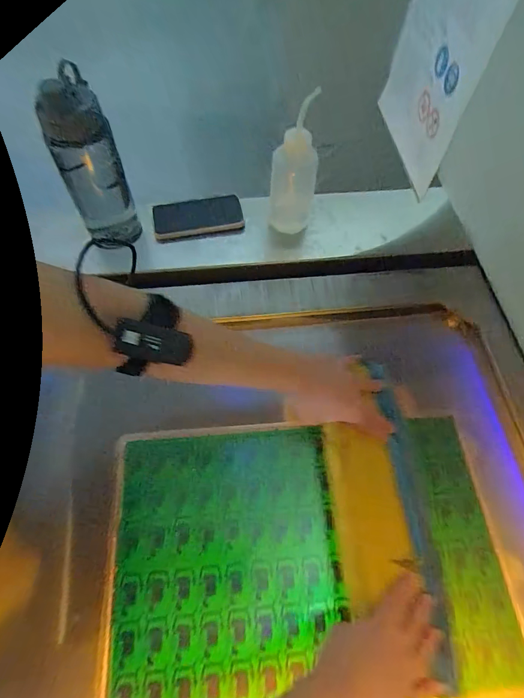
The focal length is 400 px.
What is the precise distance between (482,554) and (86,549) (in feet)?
2.02

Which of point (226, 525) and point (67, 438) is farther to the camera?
point (67, 438)

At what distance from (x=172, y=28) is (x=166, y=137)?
31.8 cm

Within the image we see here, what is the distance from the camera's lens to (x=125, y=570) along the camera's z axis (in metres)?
0.49

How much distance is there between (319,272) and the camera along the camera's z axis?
0.69m

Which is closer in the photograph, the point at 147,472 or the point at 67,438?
the point at 147,472

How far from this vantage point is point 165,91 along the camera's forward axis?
0.81m

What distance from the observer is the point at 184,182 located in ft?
3.49

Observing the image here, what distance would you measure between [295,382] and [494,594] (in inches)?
14.50

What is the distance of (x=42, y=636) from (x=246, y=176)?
978 millimetres

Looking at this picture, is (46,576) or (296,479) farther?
(46,576)

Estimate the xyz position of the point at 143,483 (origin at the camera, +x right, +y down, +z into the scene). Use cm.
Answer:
(-16.0, 18.2, 53.8)

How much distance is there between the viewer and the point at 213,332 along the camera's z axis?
457mm

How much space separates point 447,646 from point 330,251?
0.57 m

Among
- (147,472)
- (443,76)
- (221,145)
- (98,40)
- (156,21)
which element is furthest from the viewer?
(221,145)

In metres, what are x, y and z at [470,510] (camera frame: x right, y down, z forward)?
(0.291, 0.226, 0.555)

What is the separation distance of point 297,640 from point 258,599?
0.06m

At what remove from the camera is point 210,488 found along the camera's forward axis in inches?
21.52

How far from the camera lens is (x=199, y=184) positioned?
1.06 meters

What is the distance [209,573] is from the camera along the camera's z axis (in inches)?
19.67

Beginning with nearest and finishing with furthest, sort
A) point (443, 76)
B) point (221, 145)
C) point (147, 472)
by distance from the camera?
point (443, 76) → point (147, 472) → point (221, 145)

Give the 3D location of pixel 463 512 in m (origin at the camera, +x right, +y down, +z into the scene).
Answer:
(0.277, 0.226, 0.550)

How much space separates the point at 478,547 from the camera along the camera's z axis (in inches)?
20.88
